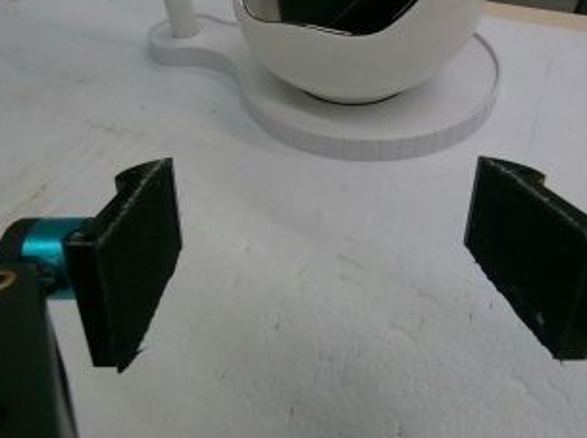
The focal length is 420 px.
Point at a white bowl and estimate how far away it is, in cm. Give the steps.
Location: (355, 68)
Opposite edges: (245, 40), (468, 40)
Apparent size = 468 − 245 = 223 px
Real size ≈ 11.2 cm
Depth = focal length × real size ÷ apparent size = 420 × 11.2 ÷ 223 = 21.1 cm
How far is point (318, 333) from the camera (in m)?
0.165
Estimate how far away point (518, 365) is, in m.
0.152
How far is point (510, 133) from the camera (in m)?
0.240
